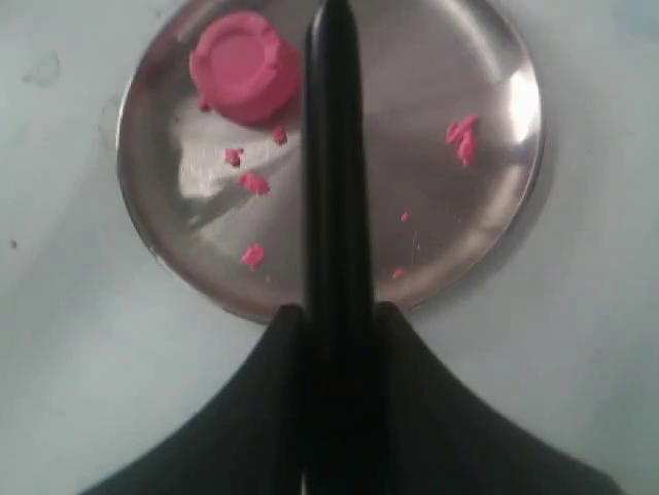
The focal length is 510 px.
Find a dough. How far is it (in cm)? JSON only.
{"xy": [244, 69], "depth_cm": 31.7}
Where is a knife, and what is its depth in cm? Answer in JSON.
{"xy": [333, 205], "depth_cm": 10.7}
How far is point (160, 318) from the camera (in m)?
0.312
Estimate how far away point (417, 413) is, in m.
0.076
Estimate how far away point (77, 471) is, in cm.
29.5
